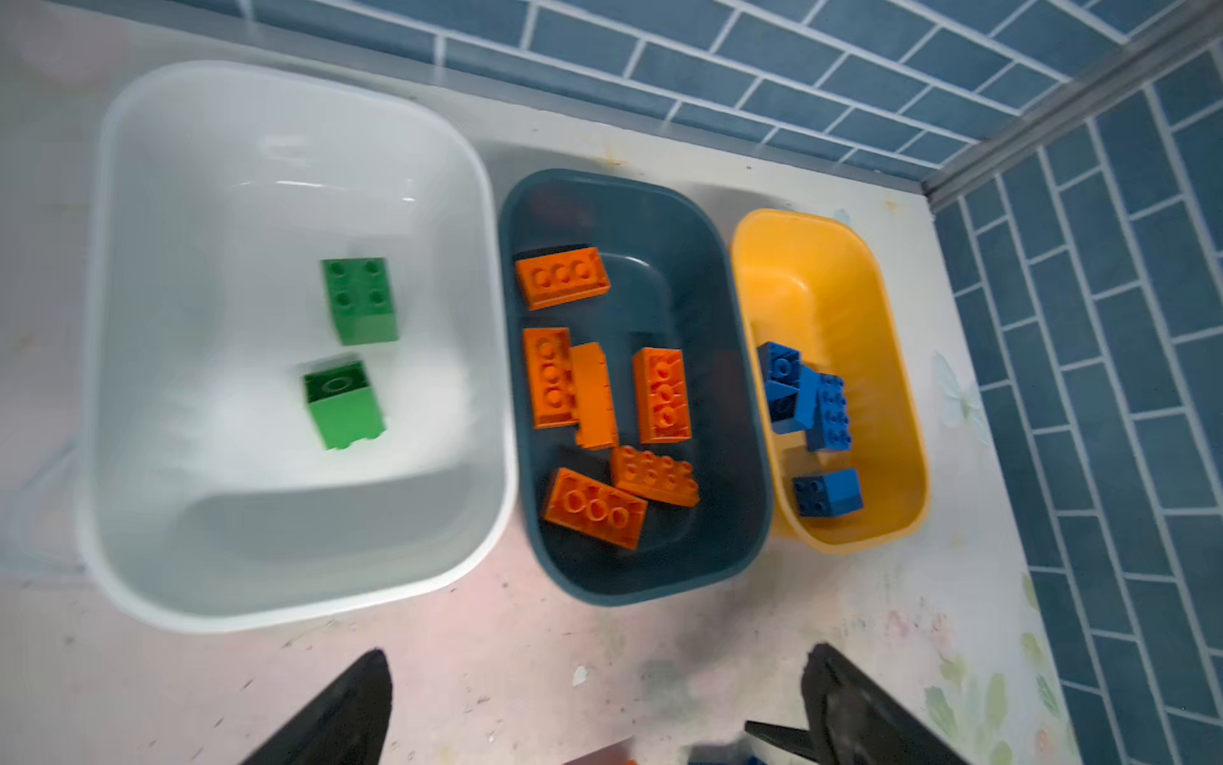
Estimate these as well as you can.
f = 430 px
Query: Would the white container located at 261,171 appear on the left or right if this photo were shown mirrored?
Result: Right.
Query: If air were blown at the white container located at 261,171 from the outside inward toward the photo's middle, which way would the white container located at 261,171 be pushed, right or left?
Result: Right.
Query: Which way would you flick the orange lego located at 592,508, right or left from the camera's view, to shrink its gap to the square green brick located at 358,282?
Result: Left.
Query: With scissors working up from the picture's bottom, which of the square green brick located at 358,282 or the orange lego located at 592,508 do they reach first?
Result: The orange lego.
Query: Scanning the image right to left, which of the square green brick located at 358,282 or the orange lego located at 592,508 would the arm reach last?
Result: The square green brick.
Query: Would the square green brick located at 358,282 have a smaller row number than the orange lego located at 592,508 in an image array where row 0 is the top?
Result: Yes.
